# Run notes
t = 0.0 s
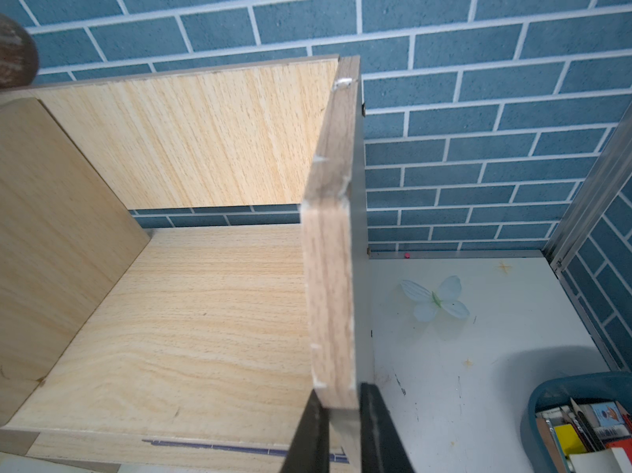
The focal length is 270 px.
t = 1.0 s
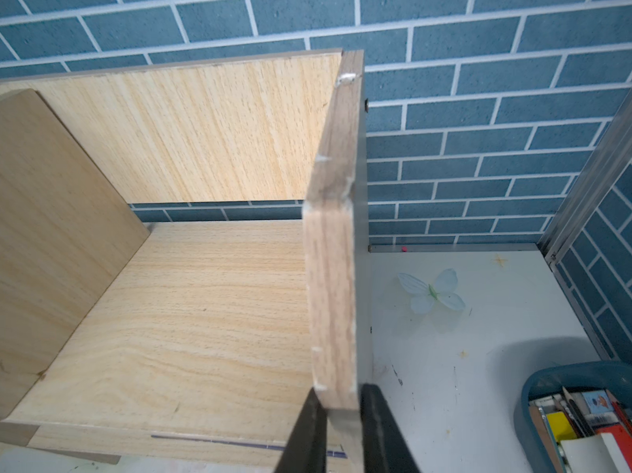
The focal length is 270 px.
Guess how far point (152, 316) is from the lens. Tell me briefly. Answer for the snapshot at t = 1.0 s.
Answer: Point (152, 316) has a depth from the camera of 193mm.
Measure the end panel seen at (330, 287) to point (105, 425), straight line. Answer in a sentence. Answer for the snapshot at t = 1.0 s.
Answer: The estimated distance from point (105, 425) to the end panel seen at (330, 287) is 168mm.
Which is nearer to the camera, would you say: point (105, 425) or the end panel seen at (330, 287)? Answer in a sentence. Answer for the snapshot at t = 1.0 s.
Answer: Point (105, 425) and the end panel seen at (330, 287) differ in depth, and the closer of them is the end panel seen at (330, 287).
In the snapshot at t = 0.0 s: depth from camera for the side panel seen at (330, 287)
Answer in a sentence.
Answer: In camera coordinates, the side panel seen at (330, 287) has a depth of 61mm.
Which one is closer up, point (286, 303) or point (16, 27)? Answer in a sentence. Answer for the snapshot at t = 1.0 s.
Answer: From the camera's viewpoint, the closer of point (286, 303) and point (16, 27) is point (286, 303).
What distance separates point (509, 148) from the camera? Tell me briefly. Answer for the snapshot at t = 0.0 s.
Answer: The range from the camera to point (509, 148) is 386mm.
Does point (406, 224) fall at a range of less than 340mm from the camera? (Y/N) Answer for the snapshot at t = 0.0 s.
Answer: N.
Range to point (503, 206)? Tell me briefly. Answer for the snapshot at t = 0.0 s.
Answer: Point (503, 206) lies at roughly 451mm from the camera.
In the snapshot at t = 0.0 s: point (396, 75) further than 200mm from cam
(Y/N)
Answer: Y.
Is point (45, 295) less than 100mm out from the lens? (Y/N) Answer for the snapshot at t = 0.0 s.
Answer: N.
